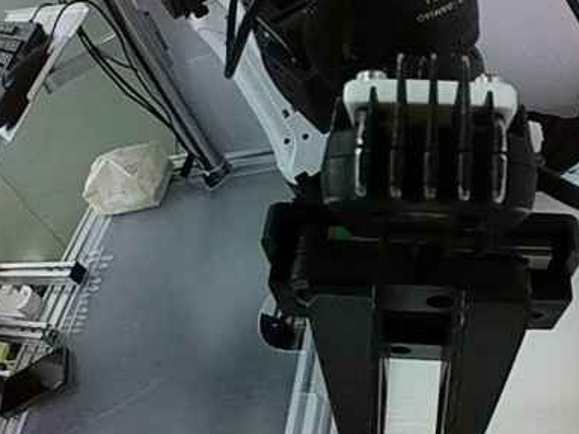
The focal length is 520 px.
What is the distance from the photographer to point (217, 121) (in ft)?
2.58

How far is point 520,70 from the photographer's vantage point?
59.4 cm

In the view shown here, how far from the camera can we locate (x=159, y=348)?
0.65m

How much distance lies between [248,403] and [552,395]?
31.9 centimetres

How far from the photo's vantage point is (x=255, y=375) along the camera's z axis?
56.8 cm

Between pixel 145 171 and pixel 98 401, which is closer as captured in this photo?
pixel 98 401

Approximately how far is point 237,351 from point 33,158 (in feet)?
4.52

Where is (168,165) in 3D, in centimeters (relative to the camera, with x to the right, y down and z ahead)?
(-21.1, -8.9, 88.5)

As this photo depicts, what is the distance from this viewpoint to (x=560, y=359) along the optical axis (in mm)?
444

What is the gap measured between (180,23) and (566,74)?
515 mm

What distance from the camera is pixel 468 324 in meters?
0.13

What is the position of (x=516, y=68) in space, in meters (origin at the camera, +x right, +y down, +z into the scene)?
(0.283, -0.189, 0.593)

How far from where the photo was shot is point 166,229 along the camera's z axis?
80.8 cm

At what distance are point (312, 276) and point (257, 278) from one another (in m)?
0.52

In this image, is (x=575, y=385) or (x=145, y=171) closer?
(x=575, y=385)

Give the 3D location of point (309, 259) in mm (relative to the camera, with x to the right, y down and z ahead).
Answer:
(6, 13, 152)

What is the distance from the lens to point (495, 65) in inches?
23.67

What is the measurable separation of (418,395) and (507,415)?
0.09m

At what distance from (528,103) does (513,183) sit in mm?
637

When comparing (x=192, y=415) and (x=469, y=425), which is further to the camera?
(x=192, y=415)

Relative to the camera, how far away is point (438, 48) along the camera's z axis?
16.5cm

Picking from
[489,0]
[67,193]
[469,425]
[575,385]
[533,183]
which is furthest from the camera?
[67,193]

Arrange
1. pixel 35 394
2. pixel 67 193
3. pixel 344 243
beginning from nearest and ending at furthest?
pixel 344 243 < pixel 35 394 < pixel 67 193
